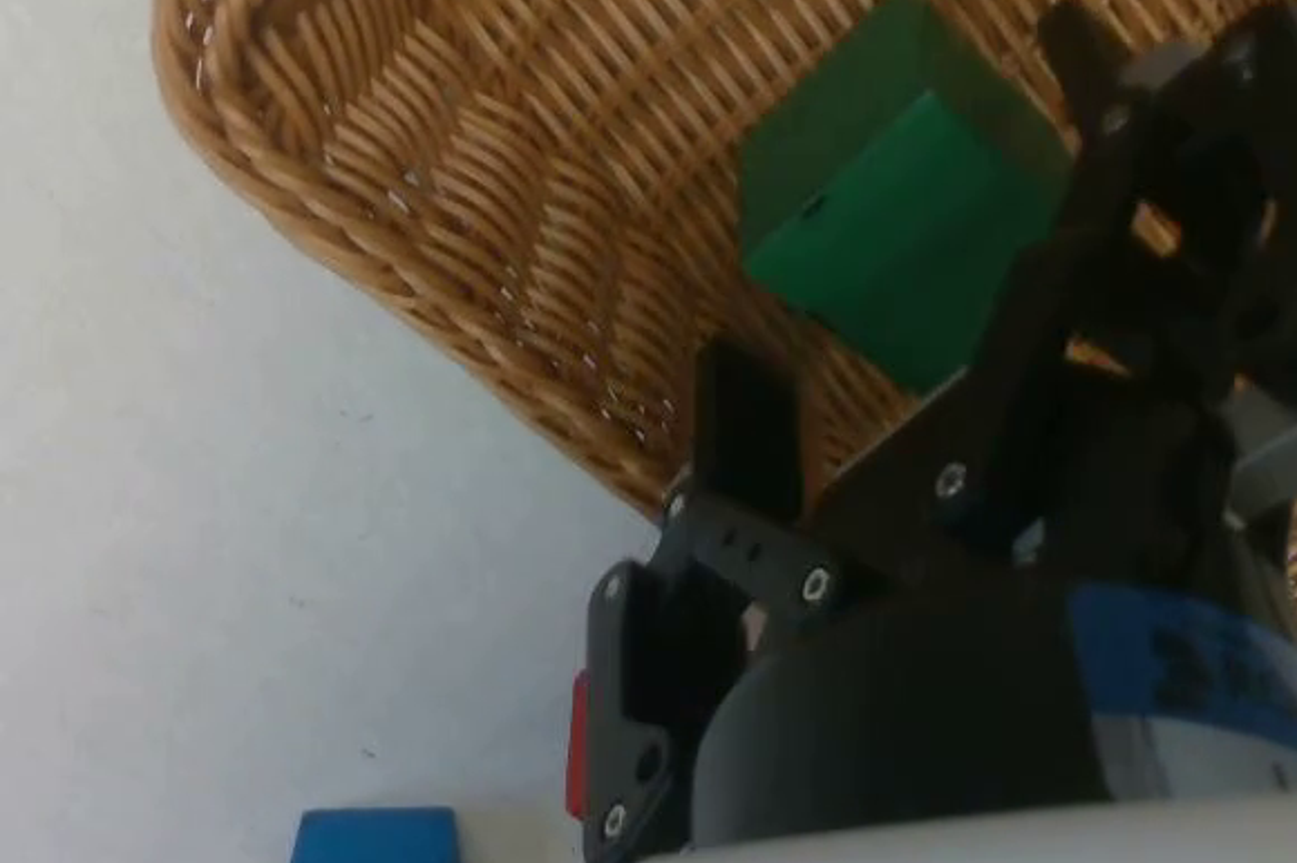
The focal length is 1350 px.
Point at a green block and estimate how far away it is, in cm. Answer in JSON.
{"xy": [902, 175], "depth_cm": 23.6}
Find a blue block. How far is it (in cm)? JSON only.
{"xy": [361, 855], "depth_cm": 44.2}
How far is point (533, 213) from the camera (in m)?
0.285
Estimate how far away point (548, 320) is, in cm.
27.6
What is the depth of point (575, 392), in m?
0.276
